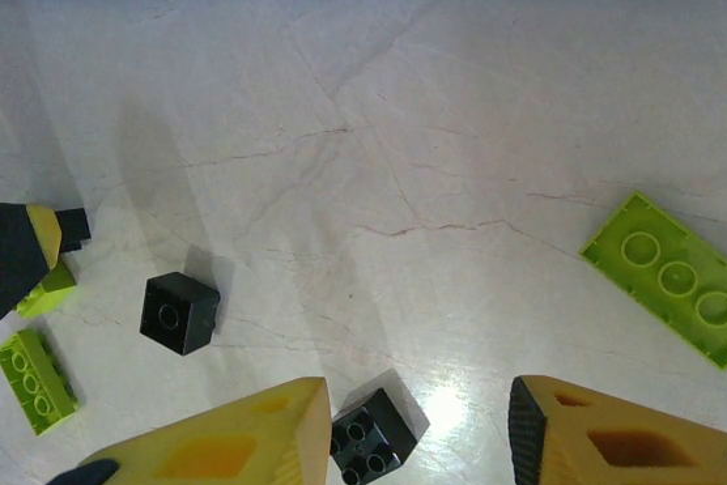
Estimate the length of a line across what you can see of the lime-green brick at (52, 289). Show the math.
True span: about 3.9 cm
Edges: (26, 318), (70, 270)
Span in pixels = sqrt((70 - 26)^2 + (318 - 270)^2) = 65 px
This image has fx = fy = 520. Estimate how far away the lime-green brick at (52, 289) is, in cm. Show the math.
Distance from the camera = focal length * true span / span in pixels = 520 * 3.9 / 65 = 31.2 cm
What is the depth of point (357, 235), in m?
0.24
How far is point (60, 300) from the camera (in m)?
0.32
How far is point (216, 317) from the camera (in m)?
0.28
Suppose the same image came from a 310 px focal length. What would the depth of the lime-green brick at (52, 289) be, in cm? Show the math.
Distance from the camera = focal length * true span / span in pixels = 310 * 3.9 / 65 = 18.6 cm
